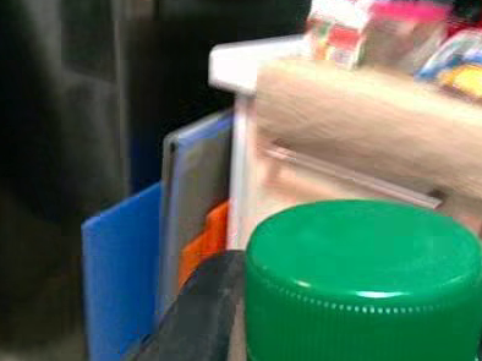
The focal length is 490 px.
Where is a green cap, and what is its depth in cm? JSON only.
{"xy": [365, 302], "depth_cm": 5.4}
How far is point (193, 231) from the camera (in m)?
0.58
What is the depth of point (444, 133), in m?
0.43
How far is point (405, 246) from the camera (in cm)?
6.4
